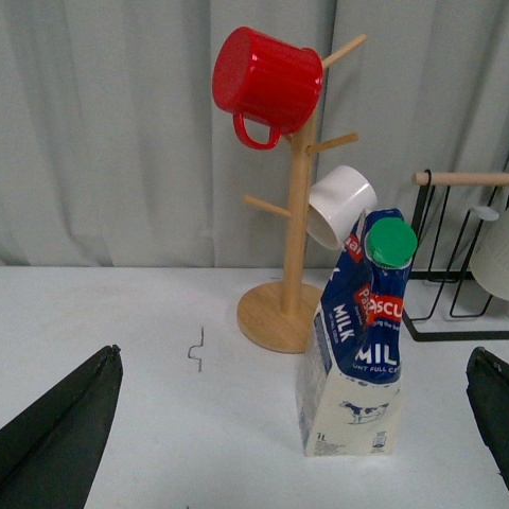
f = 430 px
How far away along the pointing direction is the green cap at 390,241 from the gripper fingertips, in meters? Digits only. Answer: 0.152
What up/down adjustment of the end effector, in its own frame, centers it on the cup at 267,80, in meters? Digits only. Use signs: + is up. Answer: 0.029
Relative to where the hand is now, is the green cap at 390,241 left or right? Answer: right
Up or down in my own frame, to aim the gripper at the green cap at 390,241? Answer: down
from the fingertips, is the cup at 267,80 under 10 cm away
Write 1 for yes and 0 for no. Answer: 0
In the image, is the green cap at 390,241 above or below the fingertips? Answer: above
